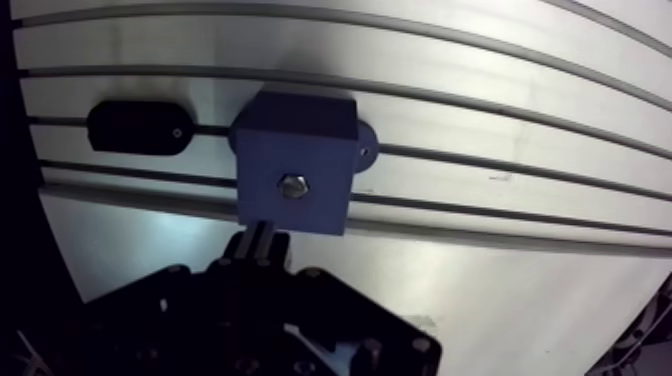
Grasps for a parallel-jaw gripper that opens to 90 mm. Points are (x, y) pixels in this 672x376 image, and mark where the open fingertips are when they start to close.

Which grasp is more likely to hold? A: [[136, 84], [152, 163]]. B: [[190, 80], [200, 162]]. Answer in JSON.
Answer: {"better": "A", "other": "slips"}

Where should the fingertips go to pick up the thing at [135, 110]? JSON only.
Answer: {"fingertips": [[135, 90], [143, 158]]}

